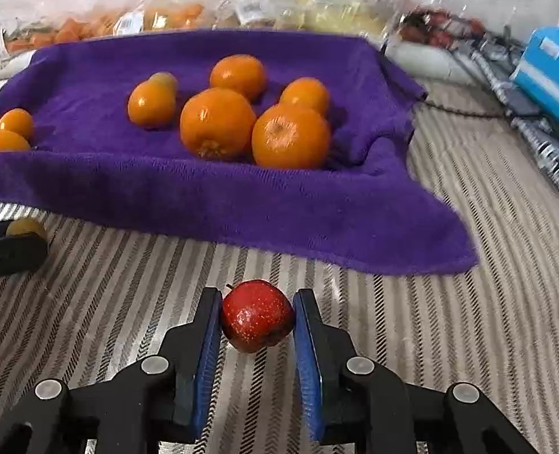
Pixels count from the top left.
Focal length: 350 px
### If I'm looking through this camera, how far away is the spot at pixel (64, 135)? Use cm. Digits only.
23.2

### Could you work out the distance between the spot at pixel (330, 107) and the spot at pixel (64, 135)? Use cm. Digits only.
20.2

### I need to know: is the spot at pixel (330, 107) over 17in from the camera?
Nope

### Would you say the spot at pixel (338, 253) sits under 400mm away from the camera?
Yep

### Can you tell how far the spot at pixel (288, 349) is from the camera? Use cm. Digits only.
13.4

